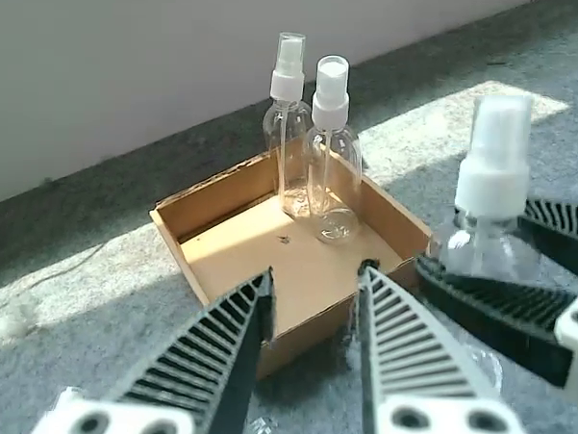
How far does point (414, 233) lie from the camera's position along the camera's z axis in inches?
11.80

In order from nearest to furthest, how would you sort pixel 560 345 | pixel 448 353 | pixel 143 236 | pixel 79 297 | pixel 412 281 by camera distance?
1. pixel 448 353
2. pixel 560 345
3. pixel 412 281
4. pixel 79 297
5. pixel 143 236

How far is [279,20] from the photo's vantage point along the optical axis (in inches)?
17.77

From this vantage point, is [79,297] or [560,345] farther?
[79,297]

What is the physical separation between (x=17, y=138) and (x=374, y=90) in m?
0.36

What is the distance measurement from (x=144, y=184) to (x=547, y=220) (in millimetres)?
356

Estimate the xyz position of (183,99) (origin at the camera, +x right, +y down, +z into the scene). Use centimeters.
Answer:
(-11.2, -12.4, 45.8)

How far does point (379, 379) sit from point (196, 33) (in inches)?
16.11

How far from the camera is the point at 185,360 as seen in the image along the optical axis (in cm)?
9.5

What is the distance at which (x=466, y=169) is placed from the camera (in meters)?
0.15

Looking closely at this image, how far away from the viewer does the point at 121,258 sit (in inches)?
14.30

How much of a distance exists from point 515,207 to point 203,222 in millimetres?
268

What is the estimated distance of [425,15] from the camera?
1.746 feet

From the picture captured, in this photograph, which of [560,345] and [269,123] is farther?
[269,123]

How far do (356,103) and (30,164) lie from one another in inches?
13.36

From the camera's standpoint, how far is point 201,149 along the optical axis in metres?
0.45

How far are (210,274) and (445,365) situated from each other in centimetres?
26.5

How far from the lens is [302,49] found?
0.29 meters

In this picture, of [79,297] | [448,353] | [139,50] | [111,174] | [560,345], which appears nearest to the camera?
[448,353]

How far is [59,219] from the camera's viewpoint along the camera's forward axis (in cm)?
40.6

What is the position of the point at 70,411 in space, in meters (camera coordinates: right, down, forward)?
(-0.039, 0.035, 0.078)

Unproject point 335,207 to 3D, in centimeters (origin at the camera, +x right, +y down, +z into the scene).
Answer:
(3.9, -0.8, 36.8)

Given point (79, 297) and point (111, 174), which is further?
point (111, 174)
